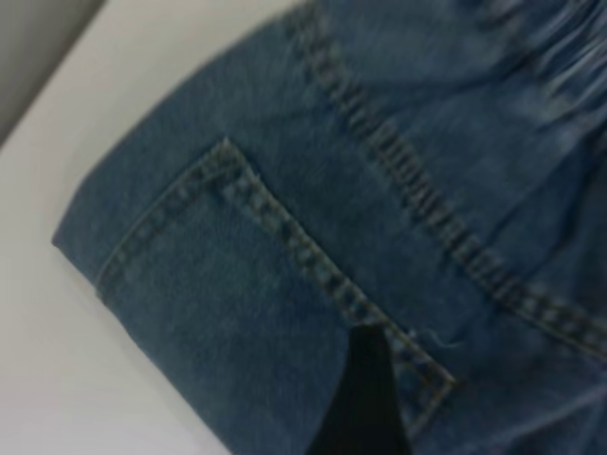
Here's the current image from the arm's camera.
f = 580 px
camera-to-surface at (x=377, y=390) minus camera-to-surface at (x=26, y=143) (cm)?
-18.0 centimetres
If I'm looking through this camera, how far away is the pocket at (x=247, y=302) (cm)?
24.2 centimetres
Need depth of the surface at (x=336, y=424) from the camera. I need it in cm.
8.9 centimetres
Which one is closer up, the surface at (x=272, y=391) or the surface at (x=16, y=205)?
the surface at (x=272, y=391)
